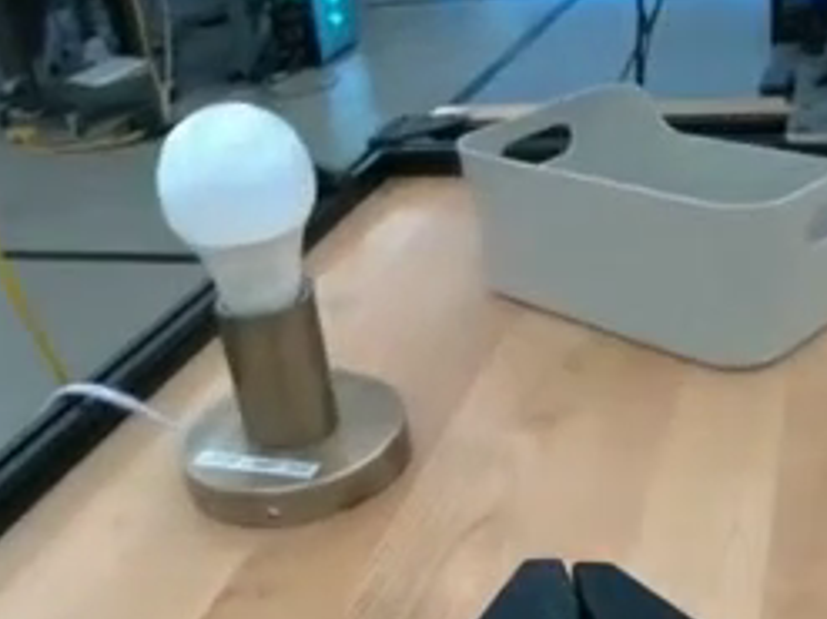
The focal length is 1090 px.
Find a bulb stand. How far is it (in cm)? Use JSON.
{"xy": [296, 450], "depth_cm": 44.9}
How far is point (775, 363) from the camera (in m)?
0.502
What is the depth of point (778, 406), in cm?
47.0
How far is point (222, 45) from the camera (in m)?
4.372
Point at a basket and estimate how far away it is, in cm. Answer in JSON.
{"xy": [691, 242], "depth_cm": 47.6}
